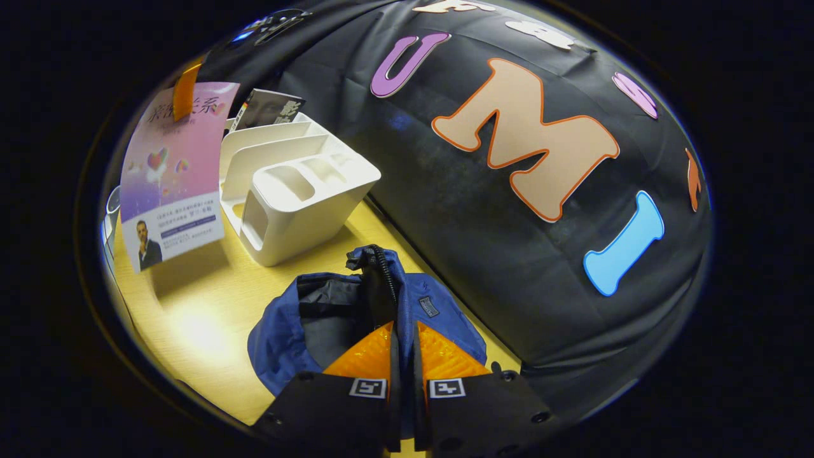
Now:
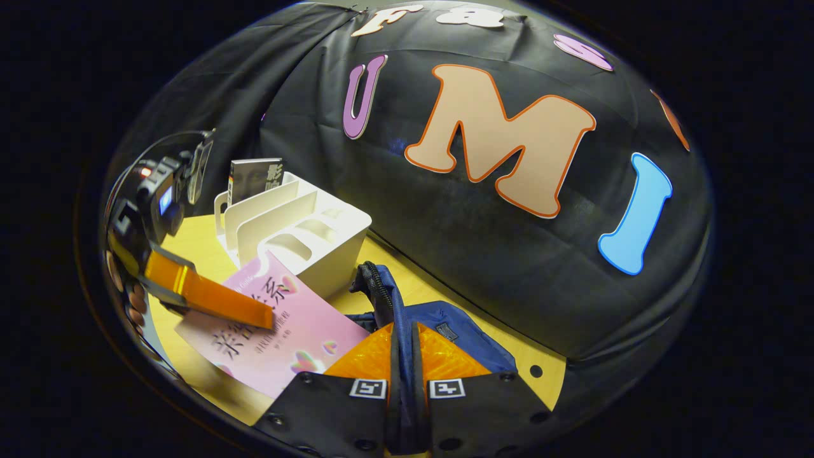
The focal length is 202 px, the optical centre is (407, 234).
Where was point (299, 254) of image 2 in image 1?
[295, 191]
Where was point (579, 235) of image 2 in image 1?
[570, 245]
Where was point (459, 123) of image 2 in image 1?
[496, 112]
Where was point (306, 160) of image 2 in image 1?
[319, 107]
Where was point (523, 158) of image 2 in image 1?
[543, 160]
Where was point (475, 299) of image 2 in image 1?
[452, 282]
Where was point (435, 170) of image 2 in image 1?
[457, 145]
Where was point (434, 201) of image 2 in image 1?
[443, 175]
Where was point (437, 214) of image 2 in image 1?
[442, 189]
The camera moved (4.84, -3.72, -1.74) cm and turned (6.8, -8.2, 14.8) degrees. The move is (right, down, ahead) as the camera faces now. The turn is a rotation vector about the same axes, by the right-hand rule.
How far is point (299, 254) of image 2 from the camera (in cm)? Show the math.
Same point in image 1: (295, 191)
Lens distortion: too large to triangulate
Depth ≈ 31.2 cm
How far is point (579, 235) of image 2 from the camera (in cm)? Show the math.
Same point in image 1: (570, 245)
Lens distortion: too large to triangulate
Depth ≈ 28.8 cm
